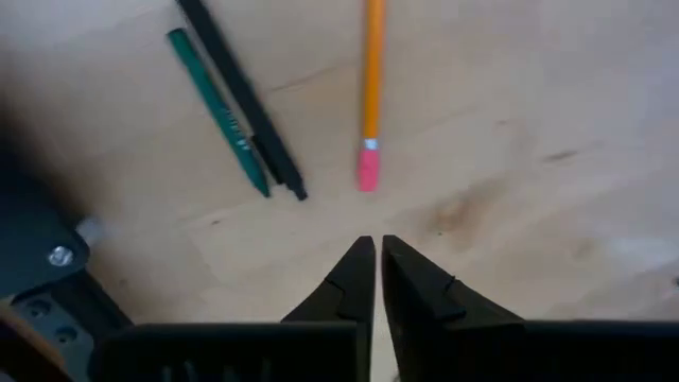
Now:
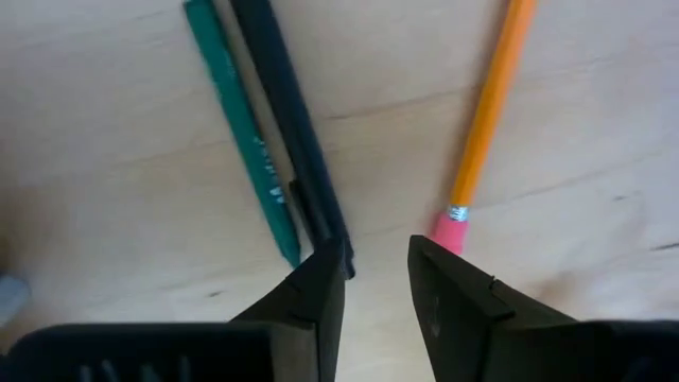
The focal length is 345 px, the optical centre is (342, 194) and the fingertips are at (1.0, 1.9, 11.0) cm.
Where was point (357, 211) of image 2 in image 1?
[301, 151]
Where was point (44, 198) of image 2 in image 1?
[96, 169]
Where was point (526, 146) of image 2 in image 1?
[412, 90]
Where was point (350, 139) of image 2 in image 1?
[288, 102]
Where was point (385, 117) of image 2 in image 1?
[310, 83]
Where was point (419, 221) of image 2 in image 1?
[349, 155]
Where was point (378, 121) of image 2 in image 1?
[304, 87]
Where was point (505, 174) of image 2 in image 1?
[401, 112]
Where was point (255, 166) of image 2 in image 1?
[226, 127]
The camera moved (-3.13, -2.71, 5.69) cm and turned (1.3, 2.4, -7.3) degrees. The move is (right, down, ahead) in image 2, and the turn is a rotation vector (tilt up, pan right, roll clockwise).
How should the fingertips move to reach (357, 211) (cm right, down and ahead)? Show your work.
Match in image 1: (301, 151)
Lens distortion: small
Corrected for the turn = (301, 151) rotated by (-1.3, -2.4, 7.3) degrees = (292, 153)
Shift in x = 292 − 357 = -65 px
Pixels from centre = 292 − 342 = -50 px
Depth = (focal length × move right − pixels from centre × move ahead) / shift = (345 × (-3.13) − (-50) × 5.69) / (-65) = (-1079.85 − (-284.5)) / (-65) = -795.35 / (-65) = 12.2 cm
Right of the camera = (x − centre x) × depth / focal length = (357 − 342) × 12.2 / 345 = 0.5 cm
Down from the camera = (y − centre y) × depth / focal length = (211 − 194) × 12.2 / 345 = 0.6 cm
From the fingertips = (right, down, depth) − fingertips = (0.5, 0.6, 12.2) − (1.0, 1.9, 11.0) = (-0.5, -1.3, 1.2) cm
Between the fingers? no
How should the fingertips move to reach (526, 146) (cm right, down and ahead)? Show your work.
Match in image 1: (412, 90)
Lens distortion: small
Corrected for the turn = (412, 90) rotated by (-1.3, -2.4, 7.3) degrees = (409, 108)
Shift in x = 409 − 526 = -117 px
Pixels from centre = 409 − 342 = 67 px
Depth = (focal length × move right − pixels from centre × move ahead) / shift = (345 × (-3.13) − 67 × 5.69) / (-117) = (-1079.85 − 381.23) / (-117) = -1461.08 / (-117) = 12.5 cm
Right of the camera = (x − centre x) × depth / focal length = (526 − 342) × 12.5 / 345 = 6.7 cm
Down from the camera = (y − centre y) × depth / focal length = (146 − 194) × 12.5 / 345 = -1.7 cm
From the fingertips = (right, down, depth) − fingertips = (6.7, -1.7, 12.5) − (1.0, 1.9, 11.0) = (5.7, -3.6, 1.5) cm
Between the fingers? no
